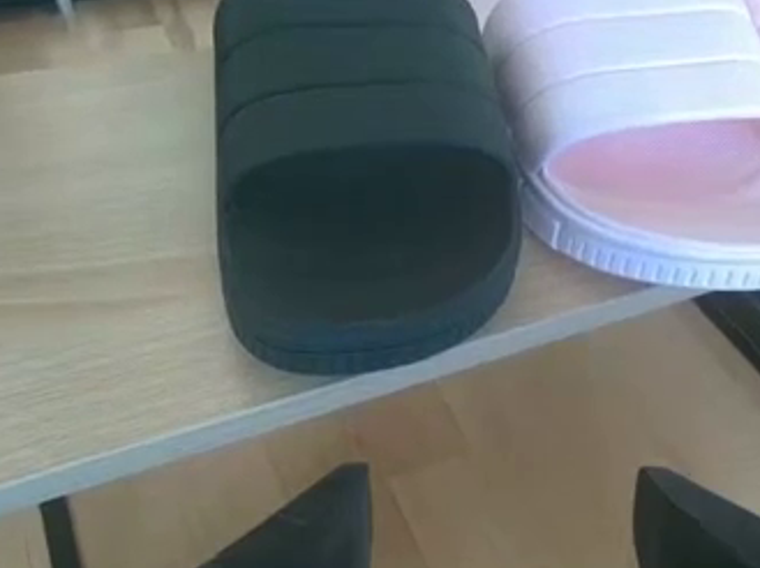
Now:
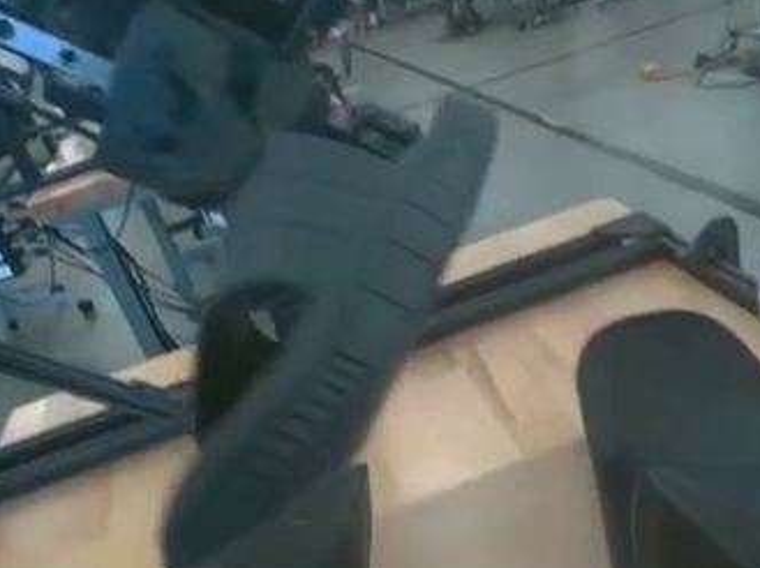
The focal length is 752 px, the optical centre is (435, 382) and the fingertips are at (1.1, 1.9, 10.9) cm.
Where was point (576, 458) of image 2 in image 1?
[216, 58]
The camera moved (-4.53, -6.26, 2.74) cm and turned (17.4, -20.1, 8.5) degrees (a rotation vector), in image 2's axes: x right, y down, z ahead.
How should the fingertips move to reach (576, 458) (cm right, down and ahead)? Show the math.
Same point in image 1: (216, 58)
Lens distortion: small
With the camera's turn undone = (216, 58) rotated by (-17.4, 20.1, -8.5) degrees = (468, 326)
Shift in y = 326 − 458 = -132 px
Pixels from centre = 326 − 382 = -56 px
Depth = (focal length × move down − pixels from centre × move ahead) / shift = (752 × (-6.26) − (-56) × 2.74) / (-132) = (-4707.52 − (-153.44)) / (-132) = -4554.08 / (-132) = 34.5 cm
Right of the camera = (x − centre x) × depth / focal length = (576 − 435) × 34.5 / 752 = 6.5 cm
Down from the camera = (y − centre y) × depth / focal length = (458 − 382) × 34.5 / 752 = 3.5 cm
Offset = (right, down, depth) − fingertips = (6.5, 3.5, 34.5) − (1.1, 1.9, 10.9) = (5.4, 1.6, 23.6) cm
Between the fingers? no
